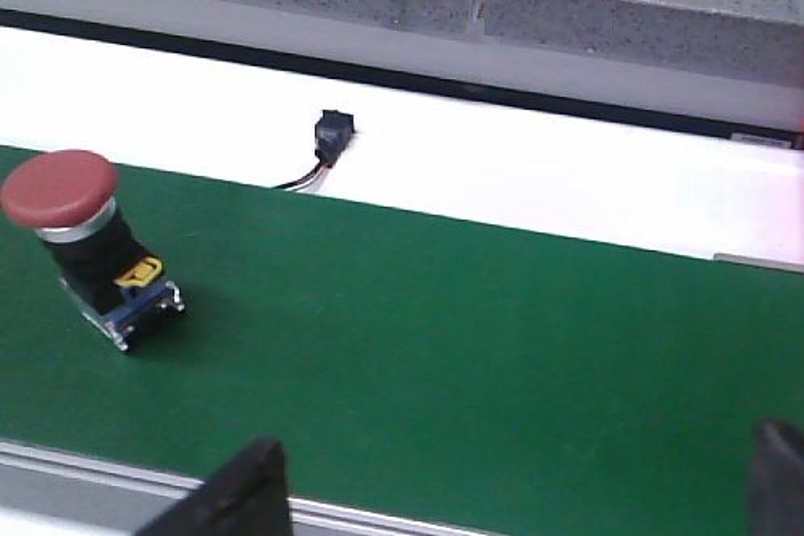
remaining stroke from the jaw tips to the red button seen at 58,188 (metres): 0.163
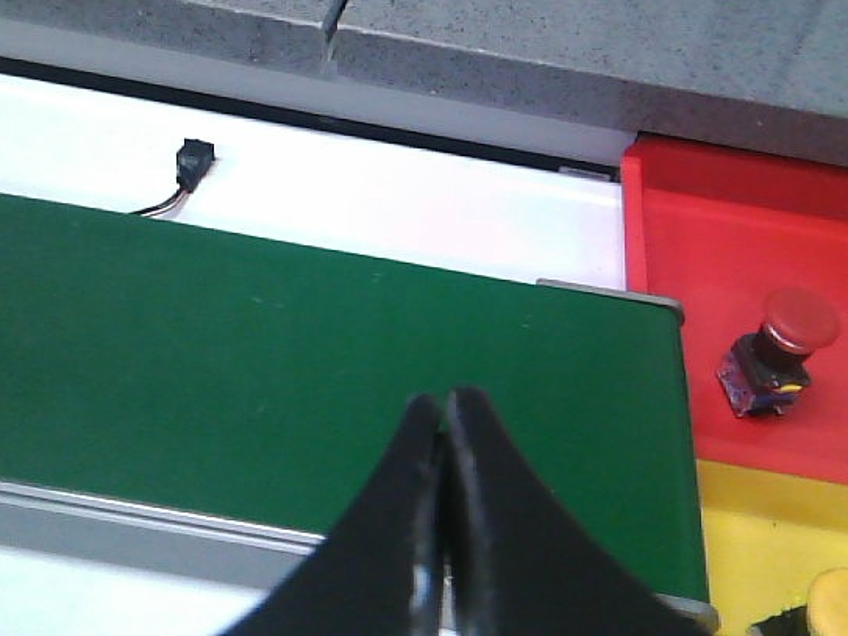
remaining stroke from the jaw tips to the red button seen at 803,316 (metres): 0.263
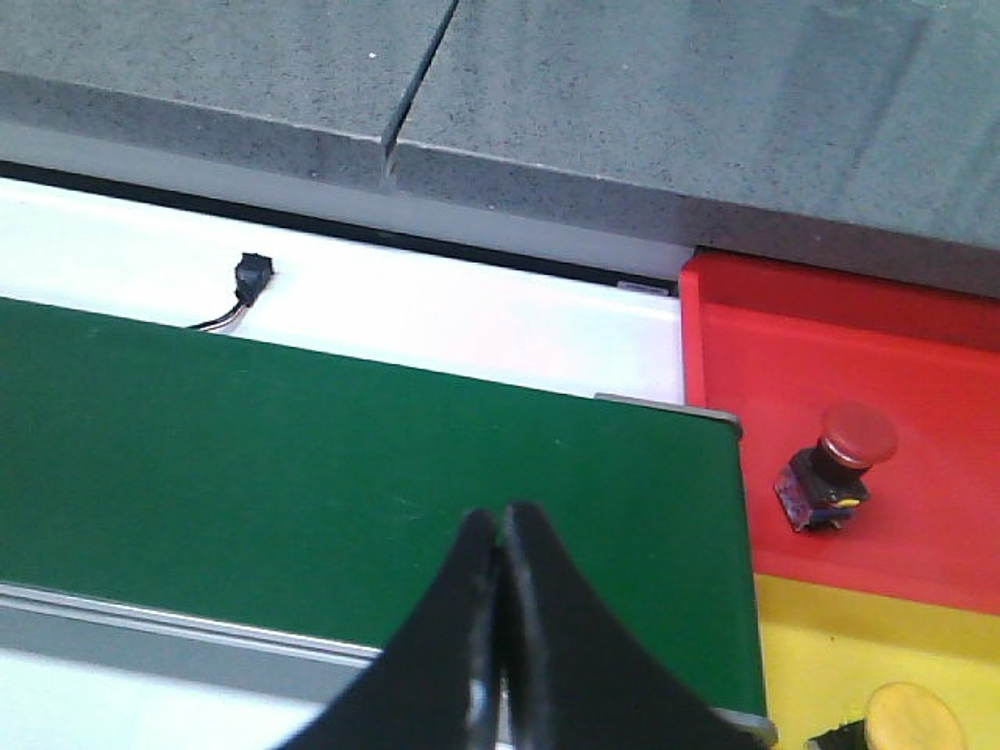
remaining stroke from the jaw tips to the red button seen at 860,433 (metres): 0.262
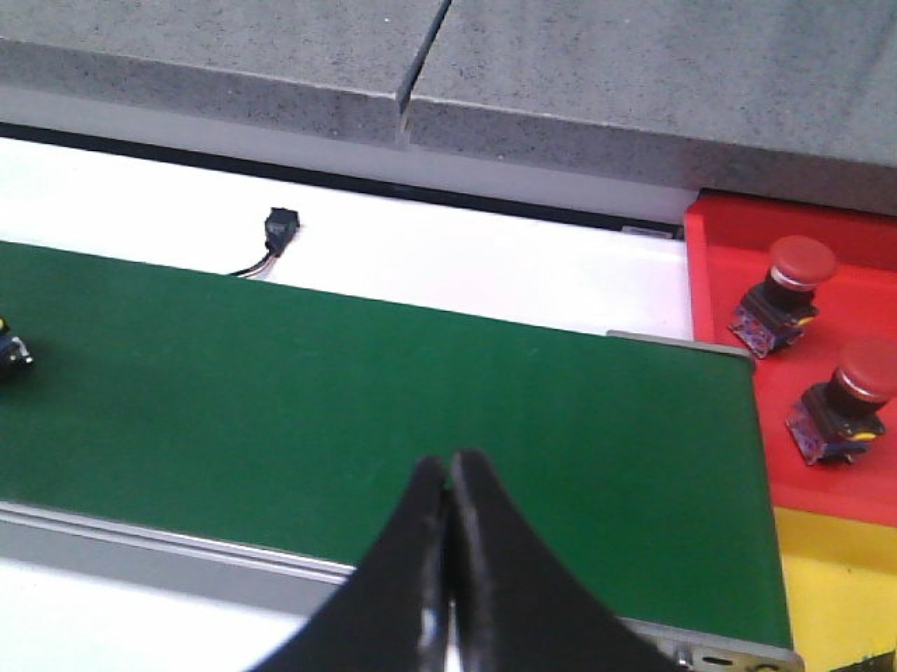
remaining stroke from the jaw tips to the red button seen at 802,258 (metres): 0.297
